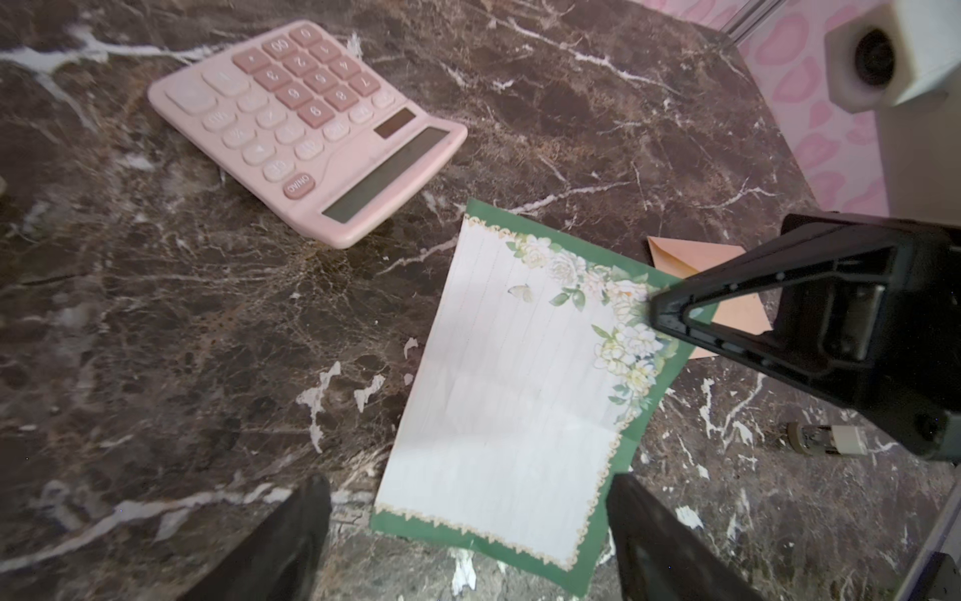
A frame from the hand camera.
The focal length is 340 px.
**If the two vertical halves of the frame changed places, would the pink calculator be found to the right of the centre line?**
yes

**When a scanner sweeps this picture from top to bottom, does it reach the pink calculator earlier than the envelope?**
yes

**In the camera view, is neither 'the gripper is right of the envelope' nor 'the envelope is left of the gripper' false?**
no

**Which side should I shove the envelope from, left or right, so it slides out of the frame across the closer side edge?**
left

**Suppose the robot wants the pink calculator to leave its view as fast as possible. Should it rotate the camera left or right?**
right

